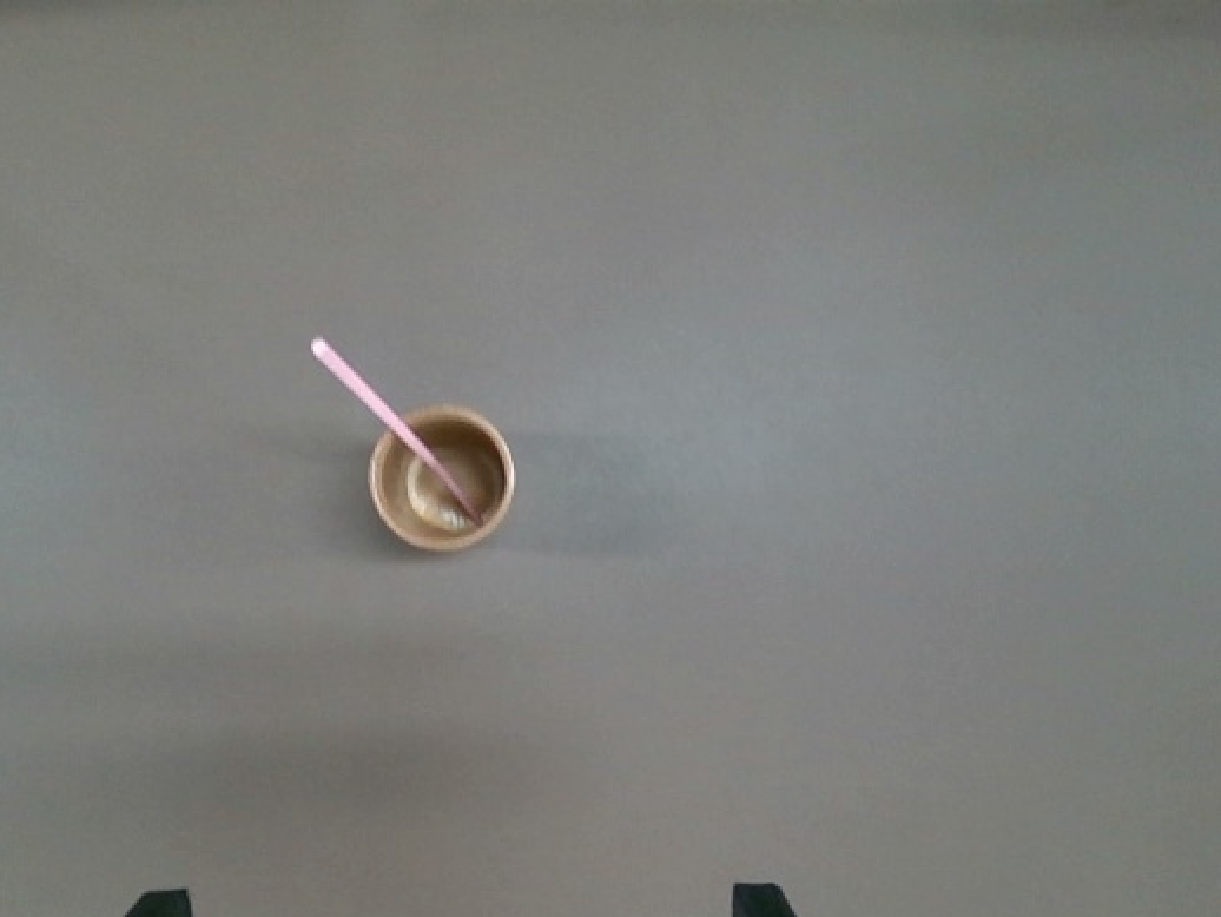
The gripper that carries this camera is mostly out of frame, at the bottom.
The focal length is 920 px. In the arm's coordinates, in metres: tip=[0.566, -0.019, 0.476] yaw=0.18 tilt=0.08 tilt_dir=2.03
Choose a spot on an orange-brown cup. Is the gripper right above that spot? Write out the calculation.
Orange-brown cup: pixel (432, 486)
Spot straight below the gripper: (518, 625)
Offset right in the picture ≈ -0.052 m
Offset up in the picture ≈ 0.095 m
Picture right, in the arm's axes = (cos(yaw), sin(yaw)) = (cos(0.18), sin(0.18)) = (0.984, 0.179)
Picture up, in the arm's axes = (-sin(yaw), cos(yaw)) = (-0.179, 0.984)
Move = offset right * picture right + offset up * picture up = -0.052 * (0.984, 0.179) + 0.095 * (-0.179, 0.984) = (-0.068, 0.084) m
Target = tip + move = (0.566, -0.019) + (-0.068, 0.084) = (0.498, 0.065) m
Distance to move = sqrt((-0.068)^2 + 0.084^2) = 0.108 m
Lined up (within 0.02 m)? 0.108 >= 0.02, so no
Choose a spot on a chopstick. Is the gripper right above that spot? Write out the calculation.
Chopstick: pixel (390, 418)
Spot straight below the gripper: (518, 625)
Offset right in the picture ≈ -0.067 m
Offset up in the picture ≈ 0.130 m
Picture right, in the arm's axes = (cos(yaw), sin(yaw)) = (cos(0.18), sin(0.18)) = (0.984, 0.179)
Picture up, in the arm's axes = (-sin(yaw), cos(yaw)) = (-0.179, 0.984)
Move = offset right * picture right + offset up * picture up = -0.067 * (0.984, 0.179) + 0.130 * (-0.179, 0.984) = (-0.089, 0.116) m
Target = tip + move = (0.566, -0.019) + (-0.089, 0.116) = (0.477, 0.097) m
Distance to move = sqrt((-0.089)^2 + 0.116^2) = 0.146 m
Lined up (within 0.02 m)? 0.146 >= 0.02, so no
